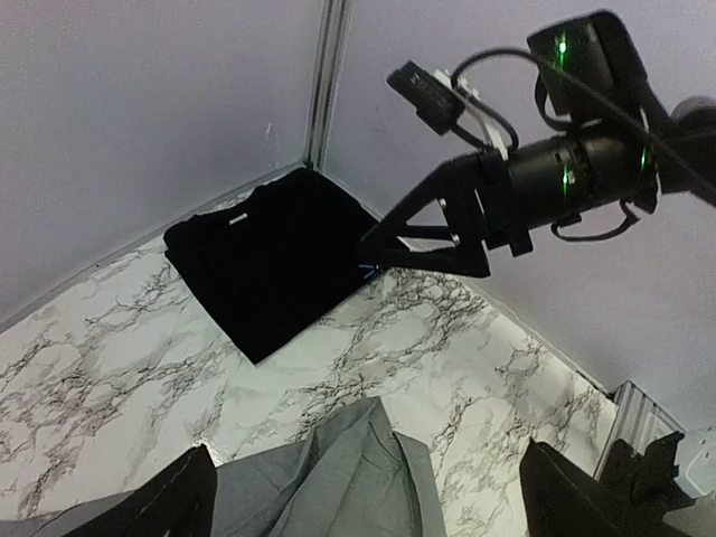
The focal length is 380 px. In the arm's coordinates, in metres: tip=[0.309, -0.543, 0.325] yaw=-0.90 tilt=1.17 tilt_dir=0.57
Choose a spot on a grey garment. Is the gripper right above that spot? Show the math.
Grey garment: pixel (356, 480)
Going straight down, the gripper lands at: (308, 527)
Offset right in the picture ~ 0.047 m
Offset up in the picture ~ 0.051 m
Picture right, in the arm's axes = (cos(yaw), sin(yaw)) = (cos(-0.90), sin(-0.90)) = (0.622, -0.783)
Picture up, in the arm's axes = (-sin(yaw), cos(yaw)) = (0.783, 0.622)
Move = offset right * picture right + offset up * picture up = 0.047 * (0.622, -0.783) + 0.051 * (0.783, 0.622) = (0.069, -0.005) m
Goal = tip + move = (0.309, -0.543) + (0.069, -0.005) = (0.378, -0.548) m
Length of the move = sqrt(0.069**2 + (-0.005)**2) = 0.069 m
Lined up (within 0.02 m)? 0.069 >= 0.02, so no
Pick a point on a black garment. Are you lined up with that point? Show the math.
Black garment: pixel (272, 271)
Going straight down, the gripper lands at: (308, 527)
Offset right in the picture ~ -0.069 m
Offset up in the picture ~ 0.324 m
Picture right, in the arm's axes = (cos(yaw), sin(yaw)) = (cos(-0.90), sin(-0.90)) = (0.622, -0.783)
Picture up, in the arm's axes = (-sin(yaw), cos(yaw)) = (0.783, 0.622)
Move = offset right * picture right + offset up * picture up = -0.069 * (0.622, -0.783) + 0.324 * (0.783, 0.622) = (0.211, 0.256) m
Goal = tip + move = (0.309, -0.543) + (0.211, 0.256) = (0.520, -0.287) m
Length of the move = sqrt(0.211**2 + 0.256**2) = 0.332 m
Lined up (within 0.02 m)? 0.332 >= 0.02, so no
